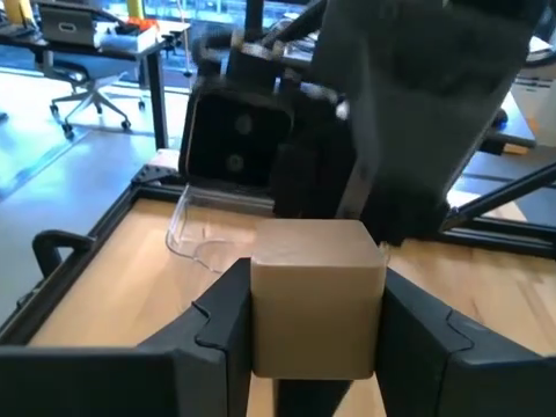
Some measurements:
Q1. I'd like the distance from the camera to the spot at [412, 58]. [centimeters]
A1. Roughly 12.1 cm from the viewpoint.

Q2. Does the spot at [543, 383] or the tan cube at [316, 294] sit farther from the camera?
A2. That would be the tan cube at [316, 294].

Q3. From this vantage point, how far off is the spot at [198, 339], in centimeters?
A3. Roughly 6.1 cm.

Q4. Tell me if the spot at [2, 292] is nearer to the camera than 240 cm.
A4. Yep.

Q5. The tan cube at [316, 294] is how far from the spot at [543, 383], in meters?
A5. About 0.048 m apart.

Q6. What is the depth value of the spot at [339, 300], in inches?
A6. It's about 3.3 in away.

